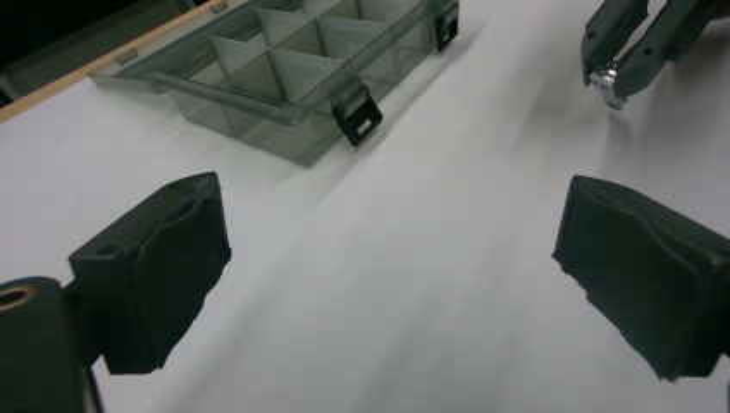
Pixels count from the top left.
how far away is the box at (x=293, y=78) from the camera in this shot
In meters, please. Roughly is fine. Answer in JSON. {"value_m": 0.24}
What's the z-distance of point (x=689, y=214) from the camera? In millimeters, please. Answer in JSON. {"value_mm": 158}
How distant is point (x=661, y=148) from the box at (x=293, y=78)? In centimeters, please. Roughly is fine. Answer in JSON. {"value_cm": 21}
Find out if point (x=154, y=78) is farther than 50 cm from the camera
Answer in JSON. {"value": false}
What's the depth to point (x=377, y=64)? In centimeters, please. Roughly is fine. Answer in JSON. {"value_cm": 23}
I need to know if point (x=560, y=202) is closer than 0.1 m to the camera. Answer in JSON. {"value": false}
